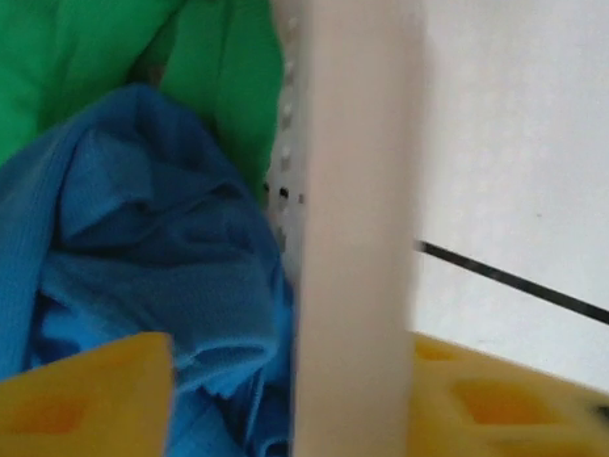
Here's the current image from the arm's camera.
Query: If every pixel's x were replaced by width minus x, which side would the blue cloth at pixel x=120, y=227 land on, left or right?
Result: right
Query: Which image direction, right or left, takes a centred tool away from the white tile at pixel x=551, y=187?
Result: left
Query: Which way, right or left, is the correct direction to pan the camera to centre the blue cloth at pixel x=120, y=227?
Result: left
